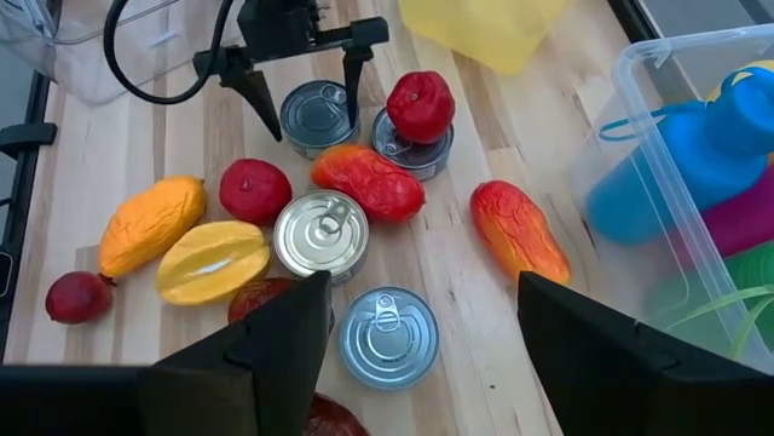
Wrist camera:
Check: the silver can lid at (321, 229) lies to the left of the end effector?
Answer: Yes
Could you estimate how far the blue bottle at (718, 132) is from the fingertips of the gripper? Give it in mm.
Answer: Something like 266mm.
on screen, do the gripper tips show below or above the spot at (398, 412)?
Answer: The gripper tips appear above the spot at (398, 412) in the photo.
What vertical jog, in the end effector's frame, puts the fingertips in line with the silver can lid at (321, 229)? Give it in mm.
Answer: Move the gripper 80mm down.
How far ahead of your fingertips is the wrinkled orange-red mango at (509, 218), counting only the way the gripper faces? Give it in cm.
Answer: 23.5cm more.
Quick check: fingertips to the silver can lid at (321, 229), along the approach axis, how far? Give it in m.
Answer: 0.243m more.
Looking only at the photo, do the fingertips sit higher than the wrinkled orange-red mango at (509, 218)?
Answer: No.
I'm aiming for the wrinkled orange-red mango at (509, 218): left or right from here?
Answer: Right, I think.
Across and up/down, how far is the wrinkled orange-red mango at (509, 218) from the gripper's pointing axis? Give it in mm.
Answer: You'd move 98mm right and 66mm down.
